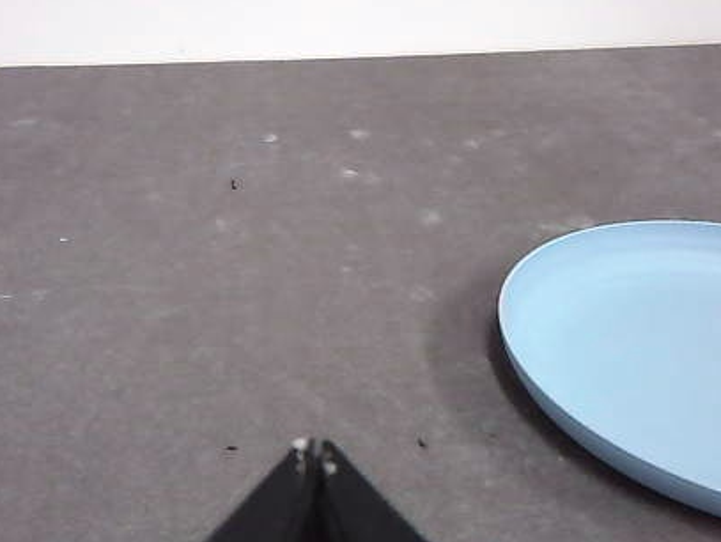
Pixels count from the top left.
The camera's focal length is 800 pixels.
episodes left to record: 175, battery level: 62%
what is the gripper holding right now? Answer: nothing
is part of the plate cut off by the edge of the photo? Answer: yes, the plate runs out of view on the right side.
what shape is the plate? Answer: round with a raised rim
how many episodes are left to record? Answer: there are 175 episodes left to record.
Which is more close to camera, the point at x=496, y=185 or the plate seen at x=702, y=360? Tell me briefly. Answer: Should be the plate seen at x=702, y=360.
